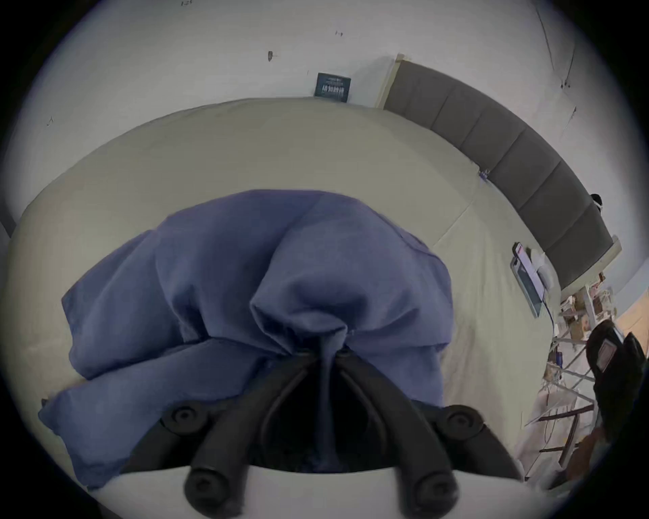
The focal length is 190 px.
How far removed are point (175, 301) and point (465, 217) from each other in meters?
0.430

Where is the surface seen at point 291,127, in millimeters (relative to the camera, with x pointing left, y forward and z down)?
(73, 353, -294)

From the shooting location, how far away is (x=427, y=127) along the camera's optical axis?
0.593 meters

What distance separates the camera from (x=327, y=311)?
9.4 centimetres

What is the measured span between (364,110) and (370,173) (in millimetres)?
558

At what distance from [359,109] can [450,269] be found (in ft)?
2.393

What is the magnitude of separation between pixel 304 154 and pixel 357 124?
0.290 metres

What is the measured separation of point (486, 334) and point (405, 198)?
0.762 feet

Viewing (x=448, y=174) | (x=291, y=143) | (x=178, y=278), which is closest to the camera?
(x=178, y=278)

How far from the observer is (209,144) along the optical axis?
0.266 meters

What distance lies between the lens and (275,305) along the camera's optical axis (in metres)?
0.088

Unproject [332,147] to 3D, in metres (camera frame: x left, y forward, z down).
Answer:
(-0.013, 0.322, -0.214)

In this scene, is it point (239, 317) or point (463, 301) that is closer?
point (239, 317)

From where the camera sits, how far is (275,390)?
61mm

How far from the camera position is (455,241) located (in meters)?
0.252

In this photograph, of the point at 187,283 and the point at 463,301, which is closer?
the point at 187,283

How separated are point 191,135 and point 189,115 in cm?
23.0

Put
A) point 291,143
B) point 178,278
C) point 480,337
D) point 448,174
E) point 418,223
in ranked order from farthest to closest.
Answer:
point 448,174 > point 291,143 > point 418,223 > point 480,337 > point 178,278

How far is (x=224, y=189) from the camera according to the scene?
20.7 cm

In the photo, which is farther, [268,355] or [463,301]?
[463,301]

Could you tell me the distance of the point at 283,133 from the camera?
0.325 m

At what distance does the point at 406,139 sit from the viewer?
46.1 cm

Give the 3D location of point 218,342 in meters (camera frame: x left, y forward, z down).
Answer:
(0.063, 0.095, 0.049)
